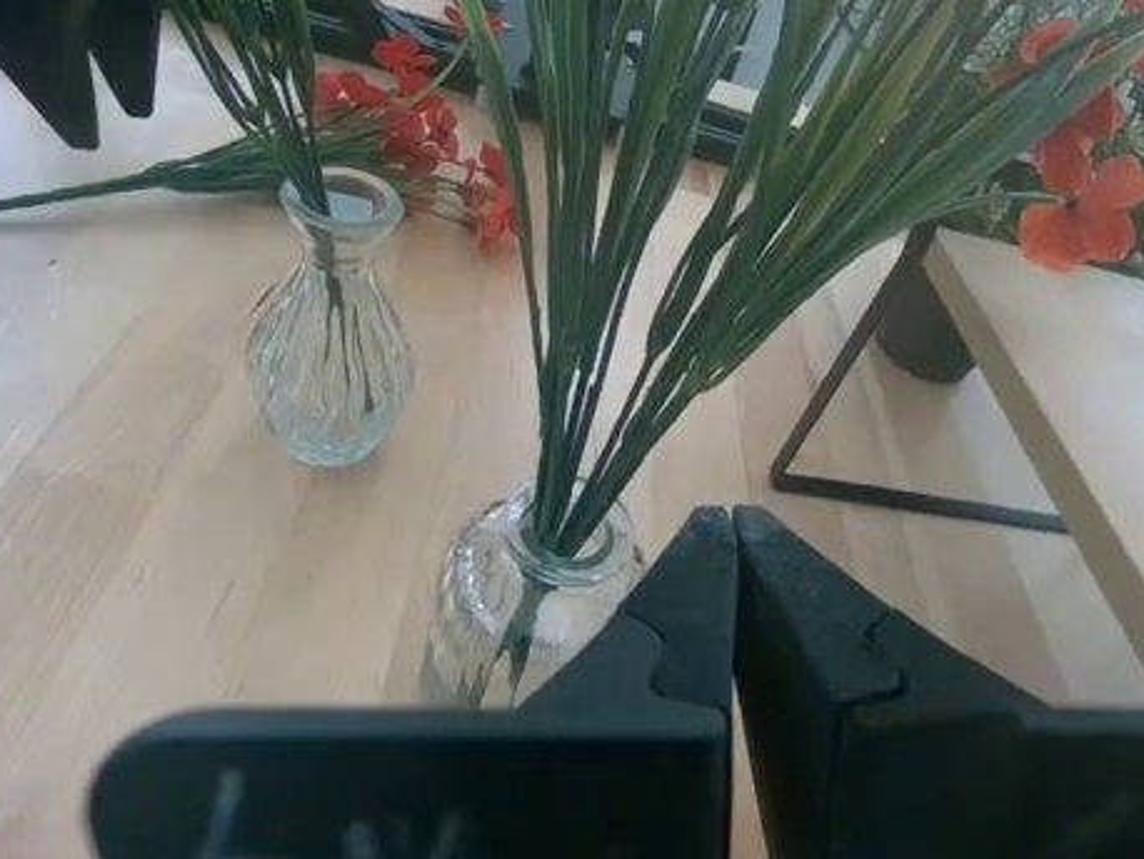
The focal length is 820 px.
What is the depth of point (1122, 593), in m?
0.20
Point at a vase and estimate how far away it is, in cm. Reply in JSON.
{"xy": [328, 343], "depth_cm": 29.7}
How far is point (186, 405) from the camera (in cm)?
32.6
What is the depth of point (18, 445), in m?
0.29
